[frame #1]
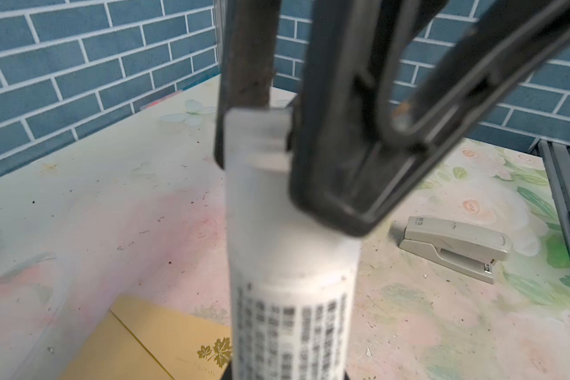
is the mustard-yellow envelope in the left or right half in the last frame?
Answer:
left
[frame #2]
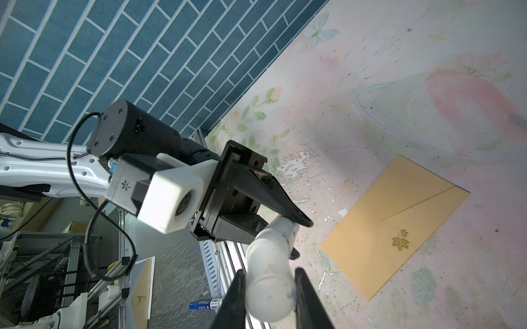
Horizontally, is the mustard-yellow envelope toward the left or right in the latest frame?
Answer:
right
